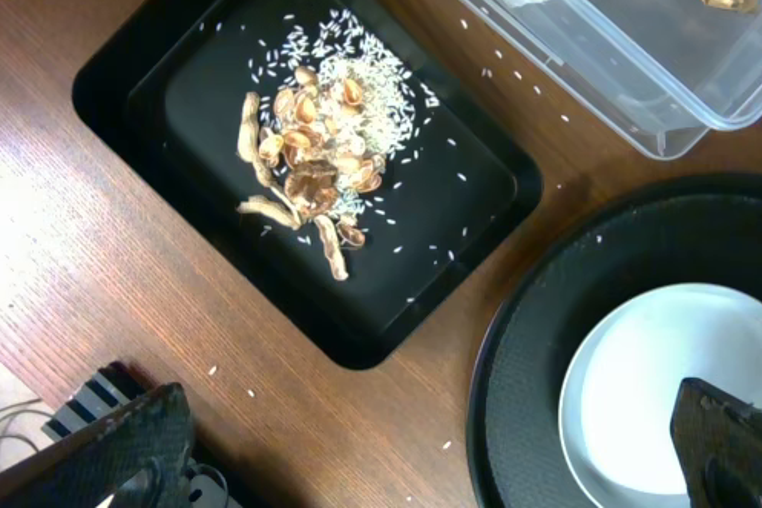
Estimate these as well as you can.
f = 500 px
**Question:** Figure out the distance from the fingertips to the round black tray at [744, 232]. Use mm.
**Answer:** 358 mm.

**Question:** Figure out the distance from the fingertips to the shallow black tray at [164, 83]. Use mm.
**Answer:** 354 mm.

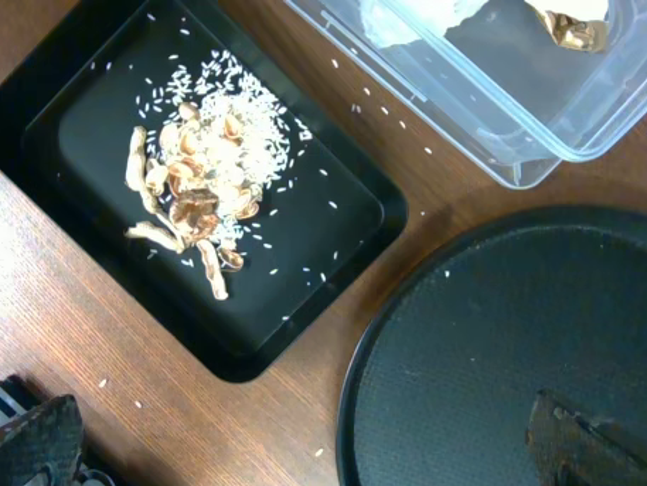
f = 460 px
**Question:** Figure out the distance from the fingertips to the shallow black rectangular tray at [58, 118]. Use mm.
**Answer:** 354 mm.

